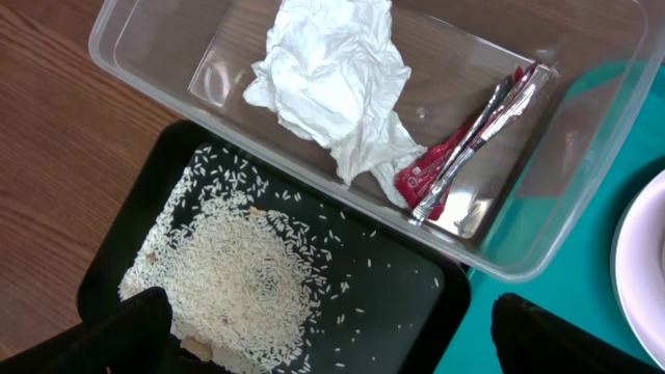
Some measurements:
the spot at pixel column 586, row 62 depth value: 243 millimeters
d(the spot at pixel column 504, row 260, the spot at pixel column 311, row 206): 155 millimeters
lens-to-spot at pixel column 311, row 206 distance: 294 millimeters
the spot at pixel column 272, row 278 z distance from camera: 292 millimeters
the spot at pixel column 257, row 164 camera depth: 302 millimeters
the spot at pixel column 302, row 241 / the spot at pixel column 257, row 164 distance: 80 millimeters
